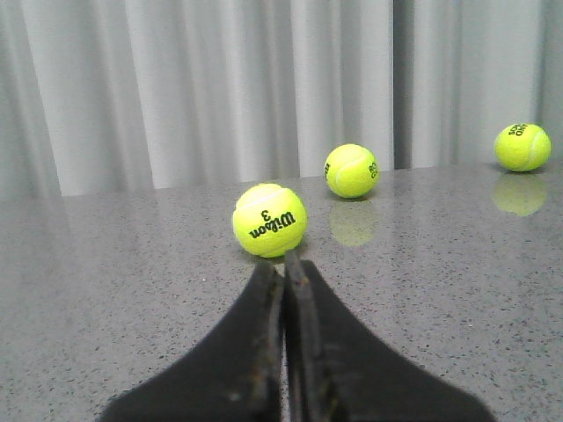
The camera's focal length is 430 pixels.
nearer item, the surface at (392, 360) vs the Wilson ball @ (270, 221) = surface at (392, 360)
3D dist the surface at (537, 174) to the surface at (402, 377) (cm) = 61
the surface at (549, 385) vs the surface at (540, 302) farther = surface at (540, 302)
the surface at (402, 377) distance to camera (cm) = 6
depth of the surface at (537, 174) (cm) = 58
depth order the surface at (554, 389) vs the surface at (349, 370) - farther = surface at (554, 389)
